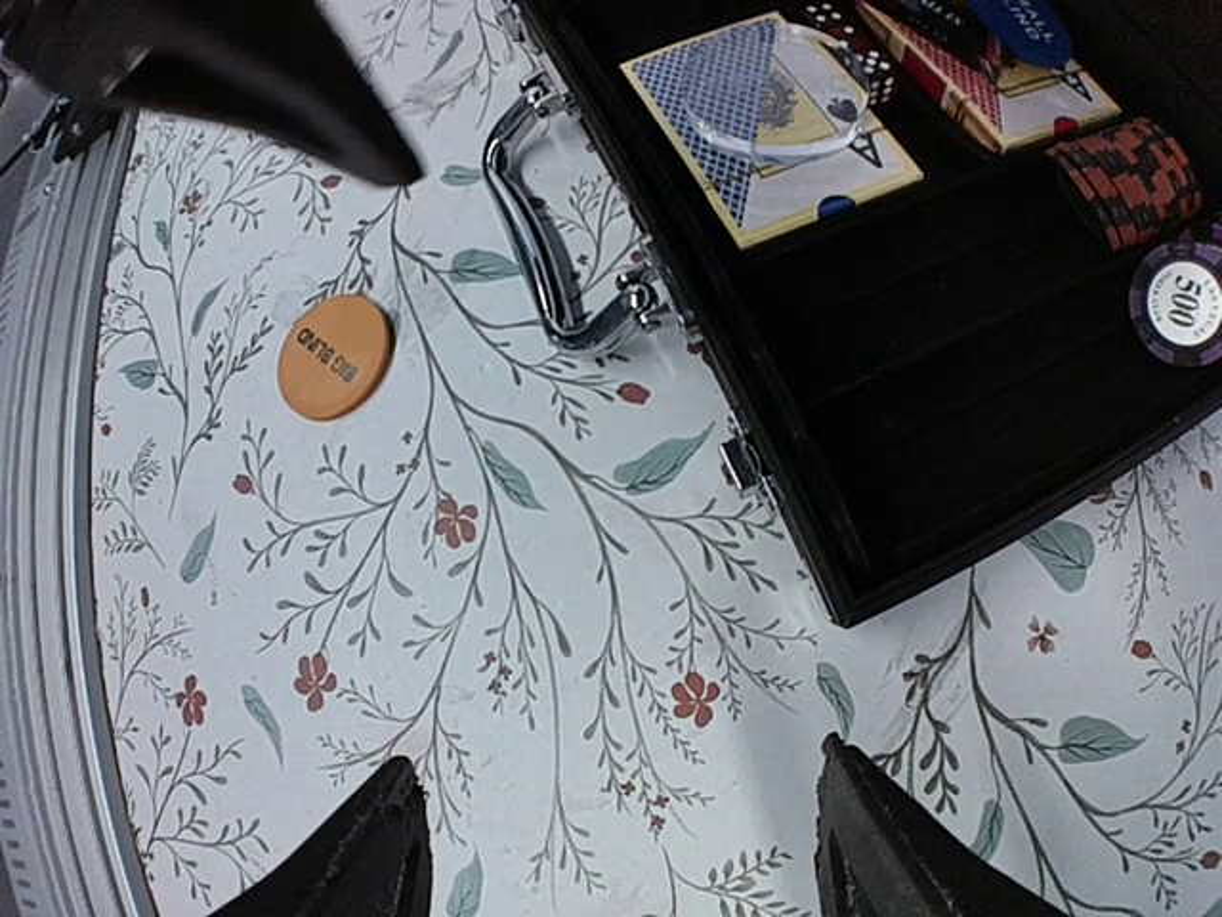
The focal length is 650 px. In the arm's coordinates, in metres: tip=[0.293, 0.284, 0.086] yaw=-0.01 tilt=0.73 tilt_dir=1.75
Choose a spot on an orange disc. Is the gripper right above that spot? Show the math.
Orange disc: at (337, 348)
Spot straight below the gripper: (671, 721)
Error right in the picture ≈ -0.113 m
Error up in the picture ≈ 0.122 m
Picture right, in the arm's axes = (cos(yaw), sin(yaw)) = (cos(-0.01), sin(-0.01)) = (1.000, -0.010)
Picture up, in the arm's axes = (-sin(yaw), cos(yaw)) = (0.010, 1.000)
Move = error right × picture right + error up × picture up = -0.113 × (1.000, -0.010) + 0.122 × (0.010, 1.000) = (-0.112, 0.123) m
New position = tip + move = (0.293, 0.284) + (-0.112, 0.123) = (0.181, 0.407) m
Length of the move = √((-0.112)² + 0.123²) = 0.166 m
Lined up (within 0.02 m)? 0.166 ≥ 0.02, so no
